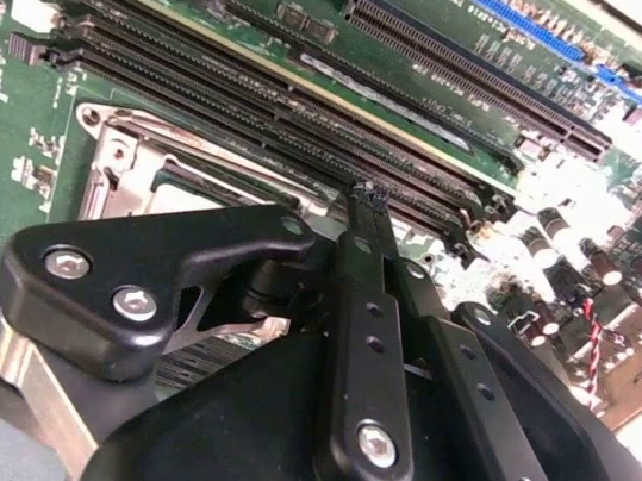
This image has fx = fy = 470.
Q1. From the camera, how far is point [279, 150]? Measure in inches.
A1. about 6.0 in

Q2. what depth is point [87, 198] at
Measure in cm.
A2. about 16.2 cm

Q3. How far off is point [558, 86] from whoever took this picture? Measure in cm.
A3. about 14.2 cm

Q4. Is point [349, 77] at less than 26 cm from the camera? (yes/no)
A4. yes

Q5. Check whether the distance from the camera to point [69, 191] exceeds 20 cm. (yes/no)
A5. no

